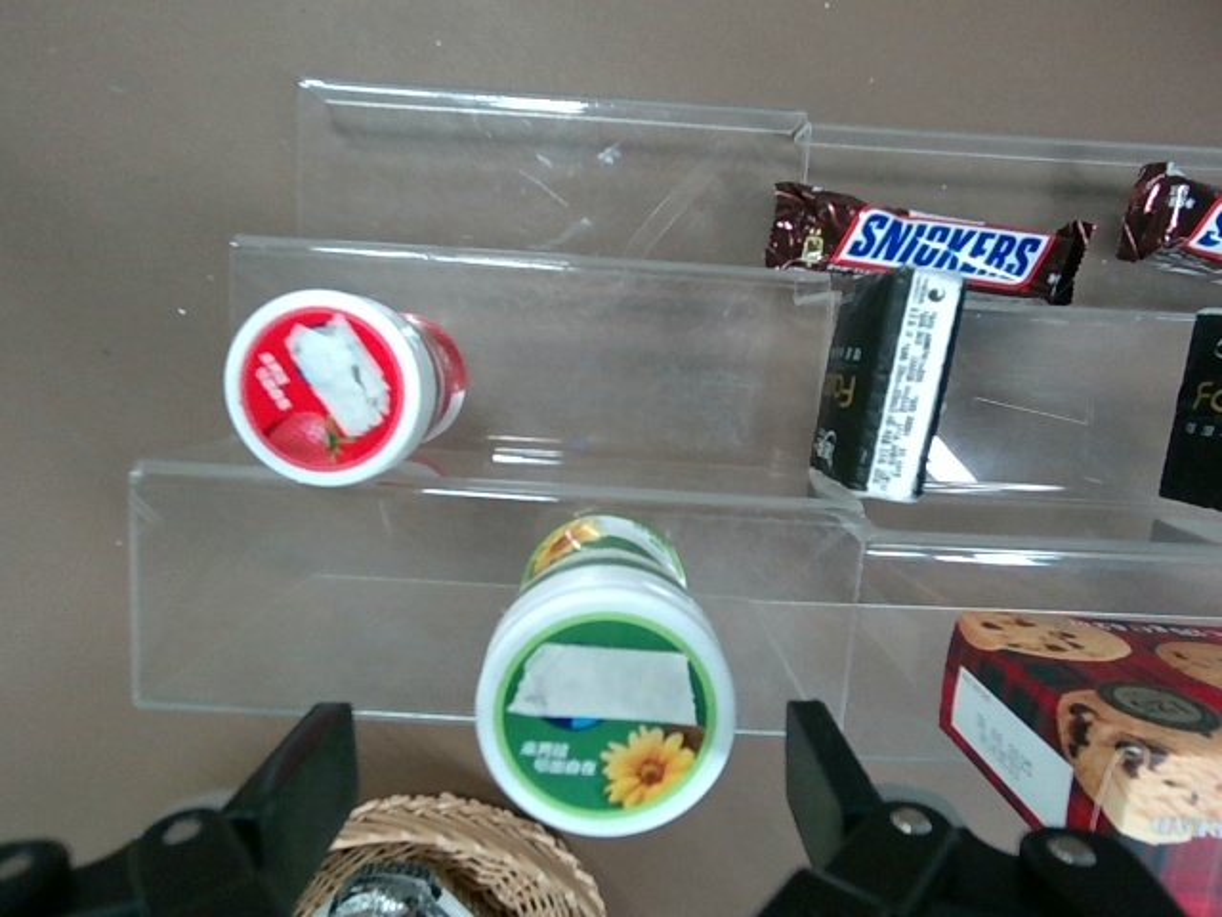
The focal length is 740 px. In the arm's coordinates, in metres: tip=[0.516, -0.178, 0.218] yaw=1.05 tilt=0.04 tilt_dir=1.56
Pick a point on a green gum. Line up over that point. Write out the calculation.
Green gum: pixel (604, 690)
Going straight down, the gripper lands at: (573, 712)
Error right in the image ≈ 0.007 m
Error up in the image ≈ 0.006 m
Image right, in the arm's axes = (cos(yaw), sin(yaw)) = (cos(1.05), sin(1.05)) = (0.498, 0.867)
Image up, in the arm's axes = (-sin(yaw), cos(yaw)) = (-0.867, 0.498)
Move = error right × image right + error up × image up = 0.007 × (0.498, 0.867) + 0.006 × (-0.867, 0.498) = (-0.002, 0.009) m
Target = tip + move = (0.516, -0.178) + (-0.002, 0.009) = (0.514, -0.169) m
Distance to move = √((-0.002)² + 0.009²) = 0.009 m
Lined up already (within 0.02 m)? 0.009 < 0.02, so yes
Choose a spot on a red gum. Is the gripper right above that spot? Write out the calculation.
Red gum: pixel (337, 384)
Going straight down, the gripper lands at: (573, 712)
Error right in the image ≈ -0.064 m
Error up in the image ≈ 0.070 m
Image right, in the arm's axes = (cos(yaw), sin(yaw)) = (cos(1.05), sin(1.05)) = (0.498, 0.867)
Image up, in the arm's axes = (-sin(yaw), cos(yaw)) = (-0.867, 0.498)
Move = error right × image right + error up × image up = -0.064 × (0.498, 0.867) + 0.070 × (-0.867, 0.498) = (-0.093, -0.021) m
Target = tip + move = (0.516, -0.178) + (-0.093, -0.021) = (0.423, -0.199) m
Distance to move = √((-0.093)² + (-0.021)²) = 0.095 m
Lined up (within 0.02 m)? 0.095 ≥ 0.02, so no
